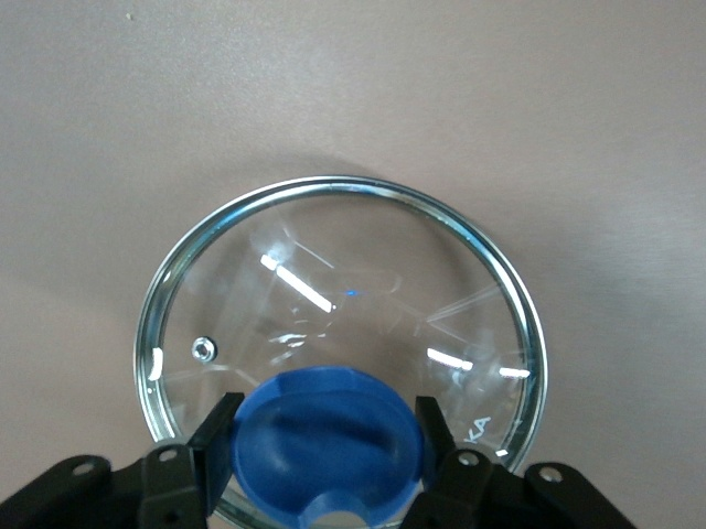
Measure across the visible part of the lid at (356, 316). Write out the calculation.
True size ≈ 18.1 cm
Edge pixels: (146, 298), (540, 332)
Size in the image = √((540 − 146)² + (332 − 298)²) = 395 px
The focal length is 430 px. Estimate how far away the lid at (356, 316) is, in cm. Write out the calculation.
Depth = focal length × true size / size in the image = 430 × 18.1 / 395 = 19.7 cm
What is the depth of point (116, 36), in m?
0.188
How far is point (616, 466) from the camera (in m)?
0.221
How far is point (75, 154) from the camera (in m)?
0.202
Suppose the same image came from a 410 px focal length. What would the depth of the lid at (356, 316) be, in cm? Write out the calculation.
Depth = focal length × true size / size in the image = 410 × 18.1 / 395 = 18.8 cm
